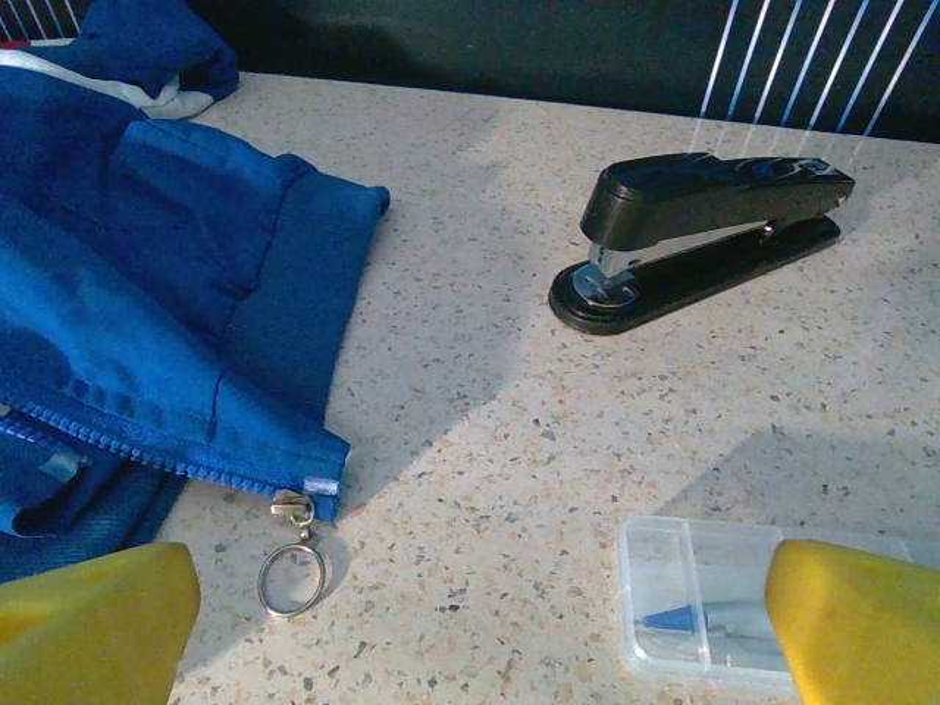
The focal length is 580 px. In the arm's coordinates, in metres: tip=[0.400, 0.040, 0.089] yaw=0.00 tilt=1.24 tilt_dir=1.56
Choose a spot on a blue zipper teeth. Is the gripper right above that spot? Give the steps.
Blue zipper teeth: pixel (31, 410)
Going straight down, the gripper lands at: (471, 703)
Error right in the image ≈ -0.139 m
Error up in the image ≈ 0.073 m
Image right, in the arm's axes = (cos(yaw), sin(yaw)) = (cos(0.00), sin(0.00)) = (1.000, 0.000)
Image up, in the arm's axes = (-sin(yaw), cos(yaw)) = (0.000, 1.000)
Move = error right · image right + error up · image up = -0.139 · (1.000, 0.000) + 0.073 · (0.000, 1.000) = (-0.139, 0.073) m
New position = tip + move = (0.400, 0.040) + (-0.139, 0.073) = (0.261, 0.113) m
Length of the move = √((-0.139)² + 0.073²) = 0.157 m
Lined up (within 0.02 m)? 0.157 ≥ 0.02, so no
